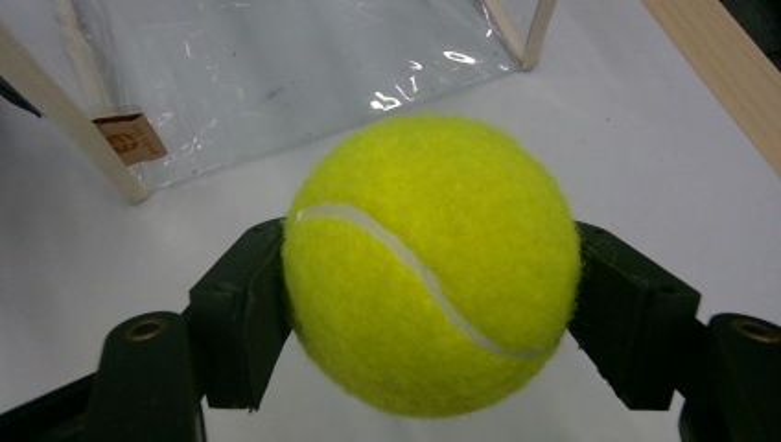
Compared to 10 cm, is the tennis ball at pixel (431, 262) wider? Yes or no?
=> No
